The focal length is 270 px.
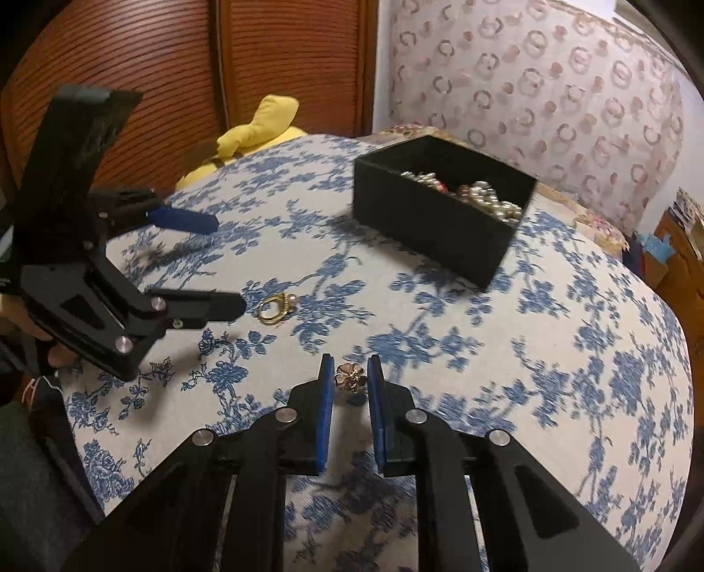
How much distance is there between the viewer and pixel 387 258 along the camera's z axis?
0.197 m

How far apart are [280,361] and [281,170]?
0.828 ft

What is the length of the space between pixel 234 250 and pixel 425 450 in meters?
0.199

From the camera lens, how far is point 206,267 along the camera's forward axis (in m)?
0.192

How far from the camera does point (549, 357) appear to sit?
141 mm

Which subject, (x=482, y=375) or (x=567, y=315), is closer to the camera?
(x=482, y=375)

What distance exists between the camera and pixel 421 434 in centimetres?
6.9

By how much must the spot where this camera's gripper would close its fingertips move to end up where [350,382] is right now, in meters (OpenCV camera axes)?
(-0.001, 0.004, -0.006)

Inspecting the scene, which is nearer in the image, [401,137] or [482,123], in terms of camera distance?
[401,137]

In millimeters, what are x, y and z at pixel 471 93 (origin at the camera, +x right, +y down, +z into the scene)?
(867, -1454, 1387)

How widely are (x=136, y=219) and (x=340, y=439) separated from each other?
18.8 centimetres

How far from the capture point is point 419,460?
63 mm

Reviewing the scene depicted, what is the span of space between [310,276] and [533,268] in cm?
18.6

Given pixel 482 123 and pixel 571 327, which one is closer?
pixel 571 327

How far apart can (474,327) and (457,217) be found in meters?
0.070

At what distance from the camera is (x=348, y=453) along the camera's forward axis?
0.113 metres

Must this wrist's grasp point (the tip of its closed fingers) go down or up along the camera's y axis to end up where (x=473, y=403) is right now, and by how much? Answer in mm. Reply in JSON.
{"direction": "down", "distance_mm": 21}

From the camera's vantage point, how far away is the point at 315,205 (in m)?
0.245

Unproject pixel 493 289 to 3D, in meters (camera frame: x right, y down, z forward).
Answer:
(0.105, -0.005, 0.179)

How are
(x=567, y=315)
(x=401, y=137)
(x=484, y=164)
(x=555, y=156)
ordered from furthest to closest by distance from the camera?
(x=555, y=156) > (x=401, y=137) > (x=484, y=164) > (x=567, y=315)

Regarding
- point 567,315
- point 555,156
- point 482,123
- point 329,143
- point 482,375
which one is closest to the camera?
point 482,375

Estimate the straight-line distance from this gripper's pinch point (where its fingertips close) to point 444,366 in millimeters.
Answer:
53

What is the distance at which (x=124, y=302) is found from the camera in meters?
0.085

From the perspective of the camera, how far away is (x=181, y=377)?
0.437 feet

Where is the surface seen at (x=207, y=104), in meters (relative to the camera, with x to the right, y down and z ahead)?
(-0.449, -0.605, 0.601)

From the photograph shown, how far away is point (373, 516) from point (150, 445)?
0.407 feet

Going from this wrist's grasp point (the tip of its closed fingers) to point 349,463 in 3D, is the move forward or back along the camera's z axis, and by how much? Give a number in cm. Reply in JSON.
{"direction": "back", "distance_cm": 2.0}
